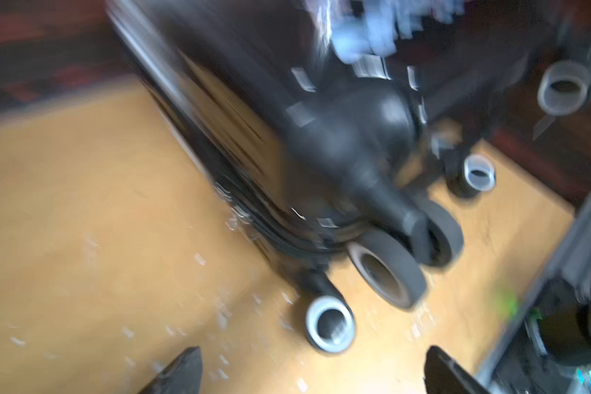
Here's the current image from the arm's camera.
To line the hand up with the wheel located at (x=384, y=263), how far left or right, and how far up or down? Reply in plain English.
The sideways and vertical offset from the gripper's axis to the wheel located at (x=384, y=263) is 0.047 m to the right and 0.003 m up.
What distance separates the wheel located at (x=384, y=263) from the camera? Reply in plain English.
The camera sees the wheel located at (x=384, y=263) at a depth of 0.138 m.
